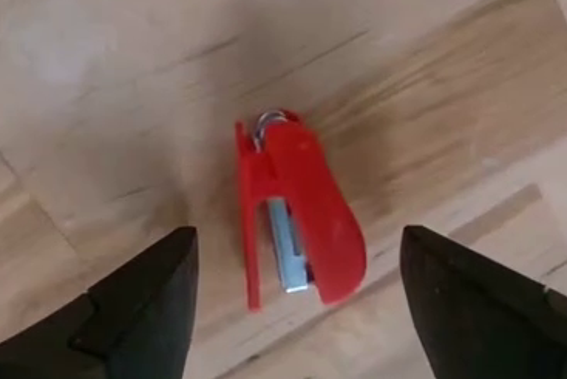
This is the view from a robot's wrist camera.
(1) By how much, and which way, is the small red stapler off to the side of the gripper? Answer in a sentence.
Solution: I need to move sideways to line up with the small red stapler, and the move is 0.3 cm left.
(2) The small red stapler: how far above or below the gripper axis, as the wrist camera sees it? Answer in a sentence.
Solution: In the wrist view, the vertical jog that puts the tool tip in line with the small red stapler is 1.4 cm up.
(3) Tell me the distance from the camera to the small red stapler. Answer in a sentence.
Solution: The z-distance from the camera to the small red stapler is 9.4 cm.
